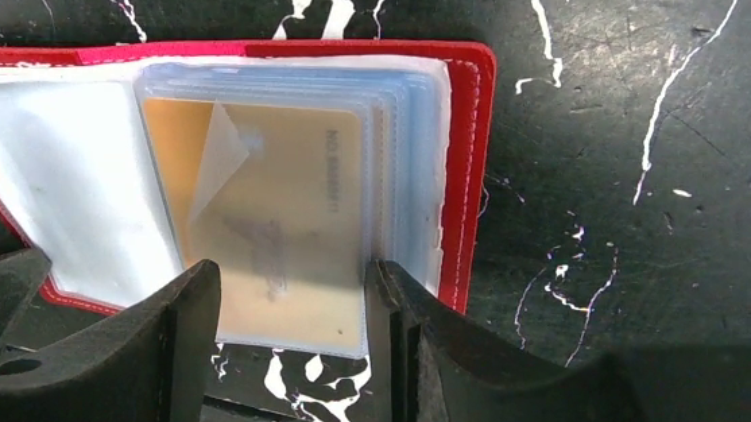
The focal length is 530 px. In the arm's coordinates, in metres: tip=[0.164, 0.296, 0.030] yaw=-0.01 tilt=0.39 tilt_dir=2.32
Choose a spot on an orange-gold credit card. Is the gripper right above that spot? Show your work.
Orange-gold credit card: pixel (260, 181)
Spot straight below the gripper: (295, 262)
Error right in the image: about -0.008 m
Error up in the image: about 0.026 m
Image right, in the arm's axes = (cos(yaw), sin(yaw)) = (cos(-0.01), sin(-0.01)) = (1.000, -0.010)
Image up, in the arm's axes = (-sin(yaw), cos(yaw)) = (0.010, 1.000)
Move = error right * image right + error up * image up = -0.008 * (1.000, -0.010) + 0.026 * (0.010, 1.000) = (-0.008, 0.026) m
New position = tip + move = (0.164, 0.296) + (-0.008, 0.026) = (0.156, 0.322) m
Length of the move = sqrt((-0.008)^2 + 0.026^2) = 0.027 m
Lined up (within 0.02 m)? 0.027 >= 0.02, so no
